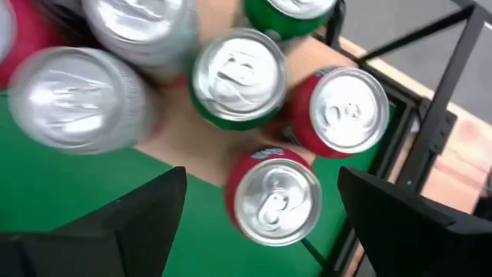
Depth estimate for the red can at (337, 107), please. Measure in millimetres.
154 millimetres
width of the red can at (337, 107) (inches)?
2.5 inches
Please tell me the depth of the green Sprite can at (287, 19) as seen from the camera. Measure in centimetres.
15.0 centimetres
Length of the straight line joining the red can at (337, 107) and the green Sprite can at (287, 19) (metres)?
0.061 metres
